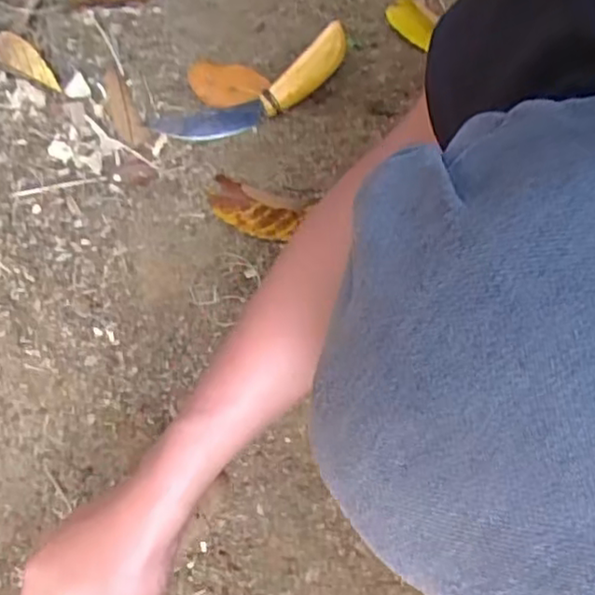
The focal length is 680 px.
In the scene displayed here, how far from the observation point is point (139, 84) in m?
0.683

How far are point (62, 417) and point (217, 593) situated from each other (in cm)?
19.7

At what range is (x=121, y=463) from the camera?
0.557 meters

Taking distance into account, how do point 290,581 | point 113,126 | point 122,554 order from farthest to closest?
point 113,126, point 290,581, point 122,554

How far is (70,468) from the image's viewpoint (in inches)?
22.18

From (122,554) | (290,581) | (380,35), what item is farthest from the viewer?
(380,35)

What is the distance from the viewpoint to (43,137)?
0.645 m

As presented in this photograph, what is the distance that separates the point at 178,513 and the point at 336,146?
0.415 meters

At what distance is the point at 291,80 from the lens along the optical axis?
67.5 centimetres

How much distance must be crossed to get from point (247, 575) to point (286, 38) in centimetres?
53.4

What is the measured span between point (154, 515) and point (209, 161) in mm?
377

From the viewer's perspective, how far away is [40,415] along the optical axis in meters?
0.578

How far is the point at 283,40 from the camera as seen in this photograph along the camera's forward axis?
72.4 centimetres

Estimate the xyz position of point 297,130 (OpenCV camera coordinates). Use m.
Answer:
(-0.001, -0.168, 0.682)

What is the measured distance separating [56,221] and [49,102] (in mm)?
122

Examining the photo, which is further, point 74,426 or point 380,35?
point 380,35

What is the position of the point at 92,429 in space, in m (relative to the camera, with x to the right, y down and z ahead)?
(-0.174, 0.112, 0.572)

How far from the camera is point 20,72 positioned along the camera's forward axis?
25.71 inches

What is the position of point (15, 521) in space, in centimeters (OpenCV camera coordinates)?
(-22.7, 18.1, 54.1)

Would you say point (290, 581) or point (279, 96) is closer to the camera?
point (290, 581)

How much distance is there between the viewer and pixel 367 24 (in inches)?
29.27

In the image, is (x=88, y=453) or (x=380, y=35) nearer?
(x=88, y=453)

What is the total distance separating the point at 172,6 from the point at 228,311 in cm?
35.2
